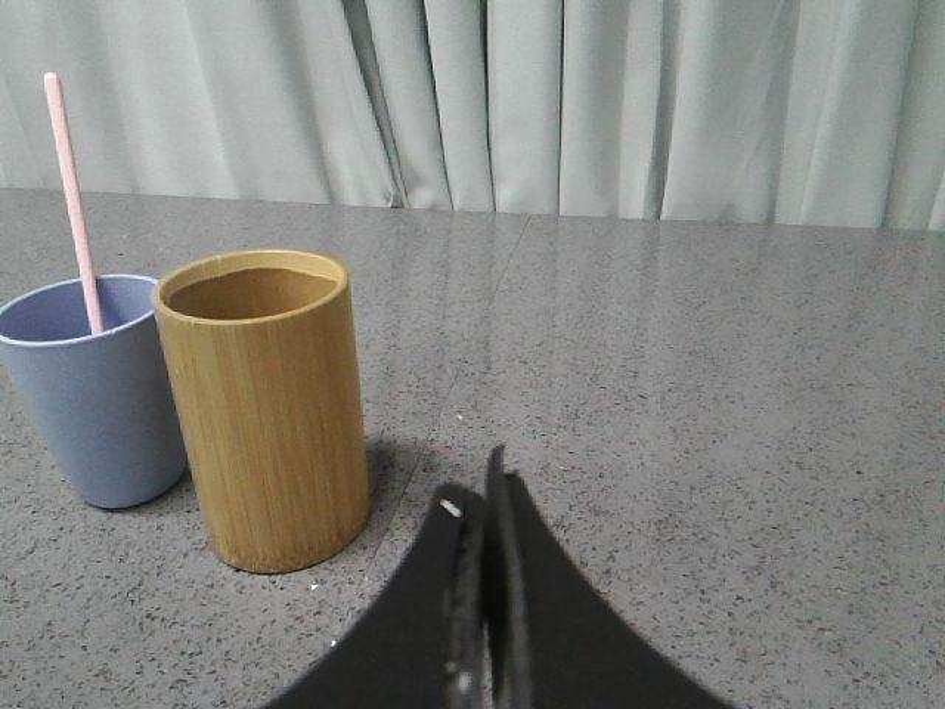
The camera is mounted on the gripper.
Would a person facing the camera need to reach to their left to get the blue cup? Answer: no
Should a person facing the camera turn right to look at the blue cup? Answer: yes
Which way must the camera pan, left or right, for the bamboo cylinder near (254, 324) to leave the frame without ever passing the middle? Answer: right
